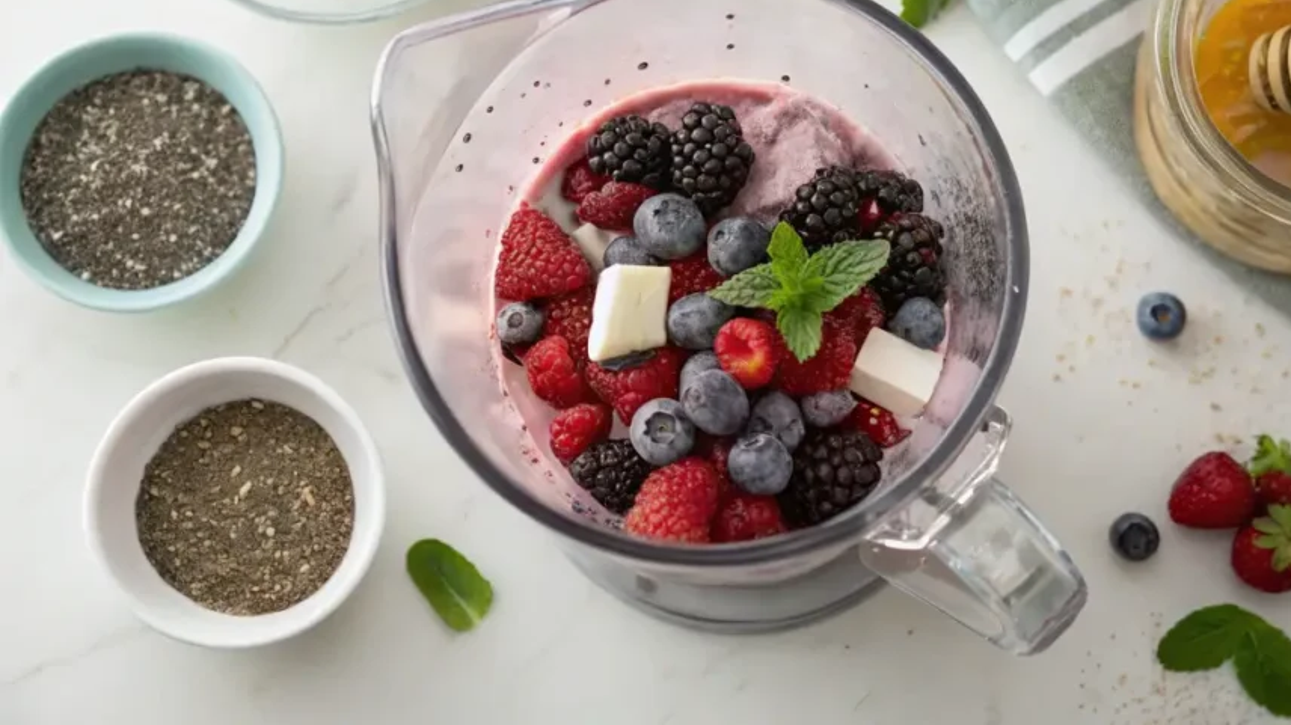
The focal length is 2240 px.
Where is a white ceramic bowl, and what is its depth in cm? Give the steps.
Pixel: (150, 437)
Opposite edges: (98, 553), (364, 427)
Apparent size = sqrt((364 - 98)**2 + (553 - 427)**2) = 294 px
Actual size ~ 7.5 cm
Distance = focal length * actual size / apparent size = 2240 * 7.5 / 294 = 57.1 cm
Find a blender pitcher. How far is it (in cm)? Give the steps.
Pixel: (625, 52)
Opposite edges: (445, 20), (1064, 624)
Apparent size = sqrt((1064 - 445)**2 + (624 - 20)**2) = 865 px
Actual size ~ 20.1 cm
Distance = focal length * actual size / apparent size = 2240 * 20.1 / 865 = 52.1 cm
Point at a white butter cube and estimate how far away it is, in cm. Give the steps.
Pixel: (629, 311)
Opposite edges: (605, 359), (649, 267)
Apparent size = sqrt((649 - 605)**2 + (359 - 267)**2) = 102 px
Actual size ~ 2.3 cm
Distance = focal length * actual size / apparent size = 2240 * 2.3 / 102 = 50.5 cm
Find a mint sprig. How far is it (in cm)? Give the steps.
Pixel: (803, 284)
Opposite edges: (721, 302), (889, 253)
Apparent size = sqrt((889 - 721)**2 + (302 - 253)**2) = 175 px
Actual size ~ 3.9 cm
Distance = focal length * actual size / apparent size = 2240 * 3.9 / 175 = 49.9 cm
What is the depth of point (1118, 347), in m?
0.595
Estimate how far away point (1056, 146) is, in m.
0.605
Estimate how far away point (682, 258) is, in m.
0.526
